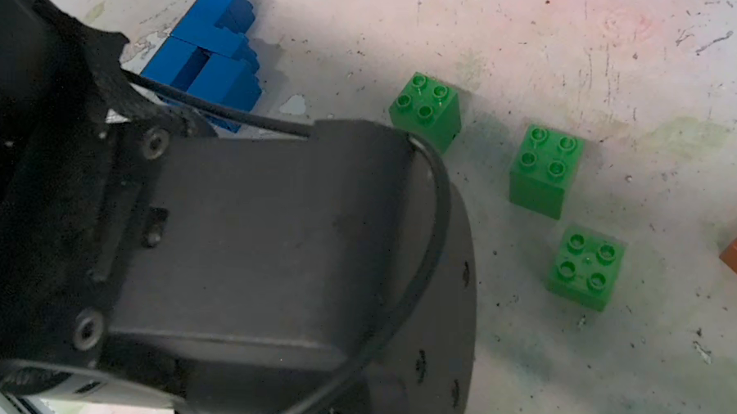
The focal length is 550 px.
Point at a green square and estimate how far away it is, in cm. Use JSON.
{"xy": [583, 276], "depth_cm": 29.7}
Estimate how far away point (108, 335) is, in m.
0.102
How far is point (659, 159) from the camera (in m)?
0.331
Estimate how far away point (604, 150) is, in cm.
34.1
